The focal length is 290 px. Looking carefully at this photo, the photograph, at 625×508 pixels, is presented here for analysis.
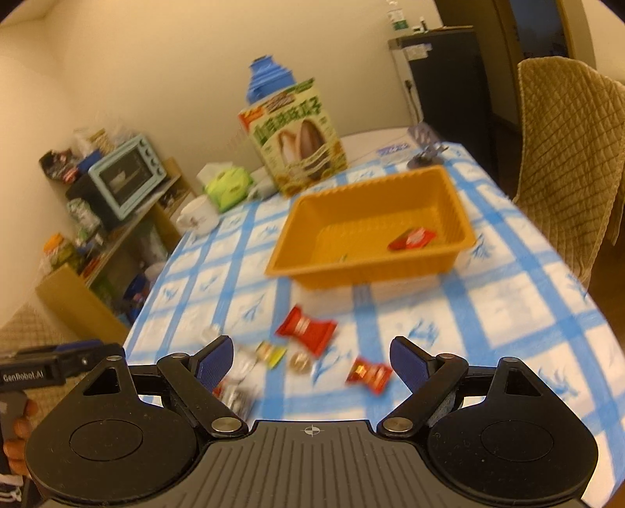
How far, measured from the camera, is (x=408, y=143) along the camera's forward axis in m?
0.640

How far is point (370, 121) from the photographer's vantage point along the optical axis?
1.225 m

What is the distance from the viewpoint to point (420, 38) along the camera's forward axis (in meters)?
0.706

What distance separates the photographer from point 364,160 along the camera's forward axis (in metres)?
0.728

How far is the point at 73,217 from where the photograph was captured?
1.035 m

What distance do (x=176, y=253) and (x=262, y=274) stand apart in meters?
0.381

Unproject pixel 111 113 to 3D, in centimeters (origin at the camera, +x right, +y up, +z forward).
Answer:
(-111.0, 86.3, 115.3)

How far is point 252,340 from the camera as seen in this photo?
0.405 m

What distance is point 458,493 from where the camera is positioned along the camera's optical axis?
36 millimetres

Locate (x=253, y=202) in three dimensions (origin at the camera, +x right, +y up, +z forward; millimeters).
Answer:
(-164, 188, 779)

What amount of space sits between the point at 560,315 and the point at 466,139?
93.0cm

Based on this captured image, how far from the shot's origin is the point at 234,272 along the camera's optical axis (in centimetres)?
55.6

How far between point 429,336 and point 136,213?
4.254 feet

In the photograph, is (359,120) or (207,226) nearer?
(207,226)

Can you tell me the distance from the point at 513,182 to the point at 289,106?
178.9 cm

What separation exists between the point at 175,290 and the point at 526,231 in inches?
26.85

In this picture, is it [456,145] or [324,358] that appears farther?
[456,145]

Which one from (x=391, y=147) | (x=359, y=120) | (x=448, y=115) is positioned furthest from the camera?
(x=359, y=120)

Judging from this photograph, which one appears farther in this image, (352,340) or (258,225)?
(258,225)

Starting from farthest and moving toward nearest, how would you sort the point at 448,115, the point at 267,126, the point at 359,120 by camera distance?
the point at 359,120 → the point at 448,115 → the point at 267,126

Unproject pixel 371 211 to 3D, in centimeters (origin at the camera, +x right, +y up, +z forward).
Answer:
(10.5, 10.5, 50.7)

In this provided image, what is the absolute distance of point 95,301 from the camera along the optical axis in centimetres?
82.0

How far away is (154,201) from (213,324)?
103.4 centimetres
